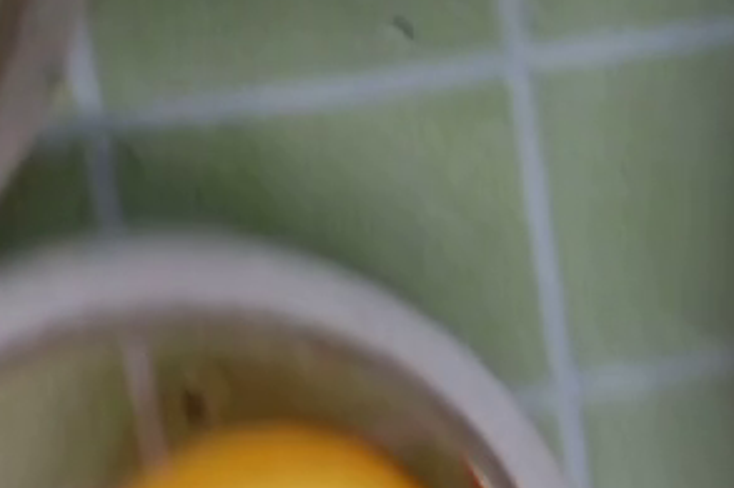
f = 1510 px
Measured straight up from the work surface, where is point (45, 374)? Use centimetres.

about 0 centimeters

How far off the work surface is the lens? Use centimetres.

about 17 centimeters

